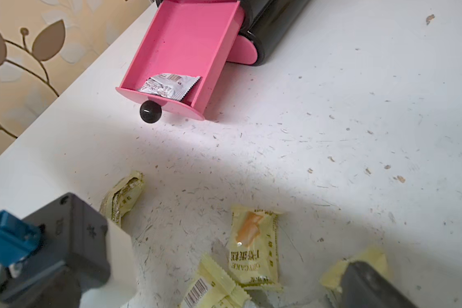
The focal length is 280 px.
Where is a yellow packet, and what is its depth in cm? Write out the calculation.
Pixel: (253, 259)
Edge pixels: (228, 249), (277, 247)
Span in the image = sqrt((277 - 228)^2 + (249 - 247)^2) = 49 px
Physical span: about 4.5 cm
Depth = focal length * physical span / span in the image = 280 * 4.5 / 49 = 25.7 cm
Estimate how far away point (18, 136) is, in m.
0.687
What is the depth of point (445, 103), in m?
0.272
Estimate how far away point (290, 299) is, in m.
0.226
